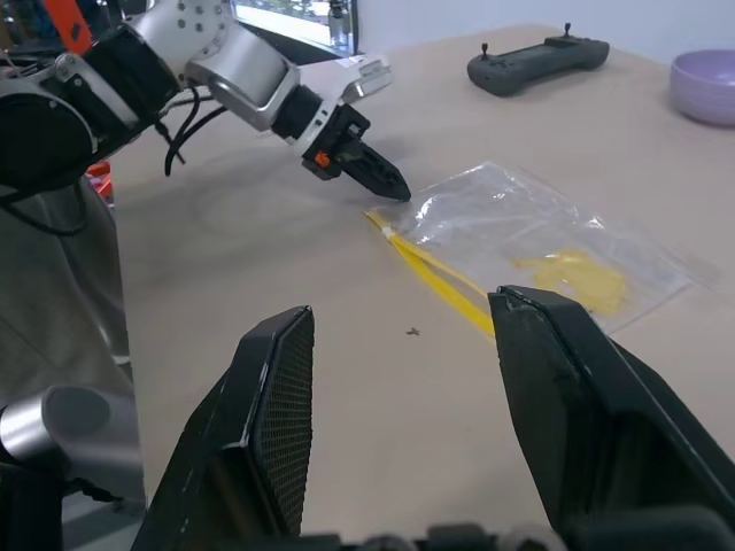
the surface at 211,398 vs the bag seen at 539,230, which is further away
the bag seen at 539,230

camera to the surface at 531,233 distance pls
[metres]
0.361 metres

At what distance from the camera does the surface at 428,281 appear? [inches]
13.2 inches

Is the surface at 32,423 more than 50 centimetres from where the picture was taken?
no

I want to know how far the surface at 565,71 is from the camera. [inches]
24.4 inches

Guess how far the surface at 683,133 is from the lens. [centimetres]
47.1 centimetres

